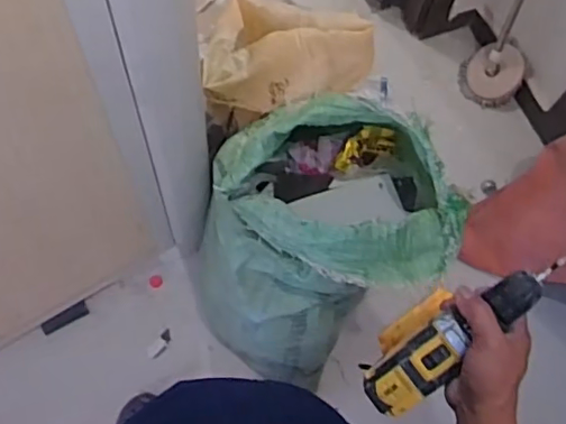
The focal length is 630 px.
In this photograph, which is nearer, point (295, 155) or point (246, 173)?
point (246, 173)

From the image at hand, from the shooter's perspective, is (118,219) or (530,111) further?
(530,111)

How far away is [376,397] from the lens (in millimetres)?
632

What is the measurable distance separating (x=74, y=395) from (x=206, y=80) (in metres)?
0.834

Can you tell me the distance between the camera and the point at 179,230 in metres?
1.427

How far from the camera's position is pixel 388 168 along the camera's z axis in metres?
1.218

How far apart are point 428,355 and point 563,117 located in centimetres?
127.0

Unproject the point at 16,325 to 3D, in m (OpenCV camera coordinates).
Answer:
(-0.598, 0.256, 1.410)

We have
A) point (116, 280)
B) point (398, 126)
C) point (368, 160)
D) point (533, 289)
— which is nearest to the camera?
point (533, 289)

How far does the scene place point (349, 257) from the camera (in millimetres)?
1047

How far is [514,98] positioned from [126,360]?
126.6 cm

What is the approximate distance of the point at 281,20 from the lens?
1.275 metres

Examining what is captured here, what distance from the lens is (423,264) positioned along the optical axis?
1.096m

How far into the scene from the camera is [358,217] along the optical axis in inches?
48.24

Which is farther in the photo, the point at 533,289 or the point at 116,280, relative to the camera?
the point at 116,280

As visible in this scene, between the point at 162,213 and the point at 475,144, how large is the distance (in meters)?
1.005

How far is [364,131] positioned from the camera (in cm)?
116.5

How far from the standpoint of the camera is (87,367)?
5.049ft

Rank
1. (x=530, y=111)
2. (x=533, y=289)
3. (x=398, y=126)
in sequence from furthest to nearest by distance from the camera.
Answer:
(x=530, y=111) → (x=398, y=126) → (x=533, y=289)

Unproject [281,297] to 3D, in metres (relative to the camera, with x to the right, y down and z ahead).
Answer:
(-0.003, 0.168, 1.240)

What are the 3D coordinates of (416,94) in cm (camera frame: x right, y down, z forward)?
(40.1, -35.4, 192.5)

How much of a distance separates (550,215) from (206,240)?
0.824 meters

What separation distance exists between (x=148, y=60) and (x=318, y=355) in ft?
2.740
